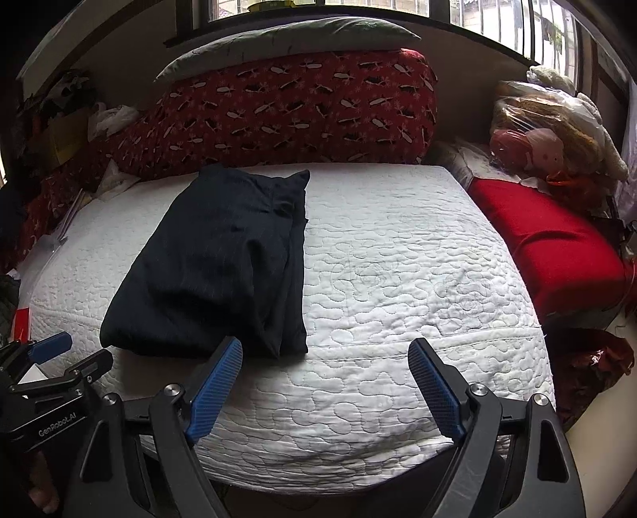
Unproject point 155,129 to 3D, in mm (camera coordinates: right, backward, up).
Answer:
(-480, -503, 406)

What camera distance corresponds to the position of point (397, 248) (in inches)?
12.00

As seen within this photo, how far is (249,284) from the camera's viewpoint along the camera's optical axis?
7.10 inches

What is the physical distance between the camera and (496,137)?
20.52 inches

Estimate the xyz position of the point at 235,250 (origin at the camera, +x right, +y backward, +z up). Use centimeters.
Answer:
(-7.3, -19.9, 1.6)

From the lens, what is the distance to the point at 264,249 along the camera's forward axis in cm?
20.8

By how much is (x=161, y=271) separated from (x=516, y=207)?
66.6 cm

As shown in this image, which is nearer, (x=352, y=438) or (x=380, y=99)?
(x=352, y=438)

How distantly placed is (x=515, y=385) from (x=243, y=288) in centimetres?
28.3

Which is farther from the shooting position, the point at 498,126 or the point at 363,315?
the point at 498,126

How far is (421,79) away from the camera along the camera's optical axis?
430 mm

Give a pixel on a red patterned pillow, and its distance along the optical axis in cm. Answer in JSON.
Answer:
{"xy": [287, 111], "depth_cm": 50.5}

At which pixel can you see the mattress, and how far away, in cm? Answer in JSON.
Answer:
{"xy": [398, 255], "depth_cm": 29.7}

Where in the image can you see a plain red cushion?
(546, 247)

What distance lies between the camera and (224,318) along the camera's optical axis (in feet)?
0.576

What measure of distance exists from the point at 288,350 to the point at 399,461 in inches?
6.28

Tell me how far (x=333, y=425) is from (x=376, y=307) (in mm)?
125

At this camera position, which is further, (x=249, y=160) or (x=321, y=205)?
(x=249, y=160)

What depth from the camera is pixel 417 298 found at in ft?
0.826

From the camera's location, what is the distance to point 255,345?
175mm
